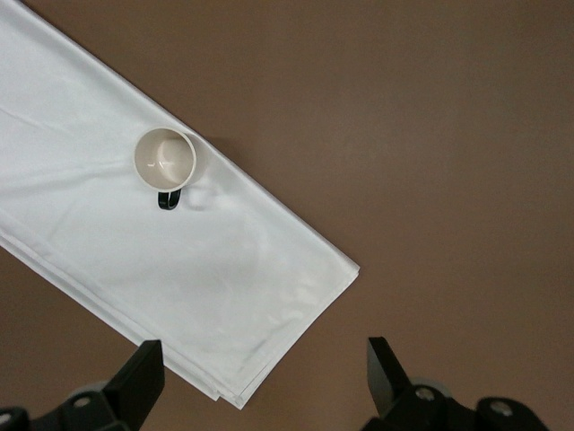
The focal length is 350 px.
true width of the cup at (164, 153)	9.7 cm
camera-to-cup at (164, 153) distance	58.3 cm
